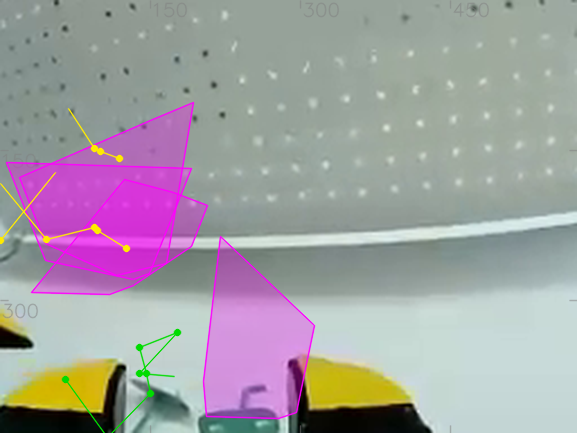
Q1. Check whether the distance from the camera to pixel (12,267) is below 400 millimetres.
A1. No.

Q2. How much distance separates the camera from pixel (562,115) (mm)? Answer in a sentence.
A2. The range from the camera to pixel (562,115) is 309 millimetres.

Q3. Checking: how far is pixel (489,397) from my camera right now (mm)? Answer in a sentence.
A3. Seen from the camera, pixel (489,397) lies at a depth of 240 millimetres.

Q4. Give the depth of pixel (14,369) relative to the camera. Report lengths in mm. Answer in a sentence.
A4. Pixel (14,369) is at a depth of 326 millimetres.

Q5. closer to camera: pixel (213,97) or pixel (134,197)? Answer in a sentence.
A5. Of the two, pixel (213,97) and pixel (134,197), the one nearest the camera is pixel (213,97).

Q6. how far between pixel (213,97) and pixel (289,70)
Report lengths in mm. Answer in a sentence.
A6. The distance of pixel (213,97) from pixel (289,70) is about 69 millimetres.

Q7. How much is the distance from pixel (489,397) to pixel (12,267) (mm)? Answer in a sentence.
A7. The actual distance between pixel (489,397) and pixel (12,267) is close to 490 millimetres.

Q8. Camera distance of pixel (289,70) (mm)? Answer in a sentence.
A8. From the viewpoint of this photo, pixel (289,70) is 342 millimetres away.

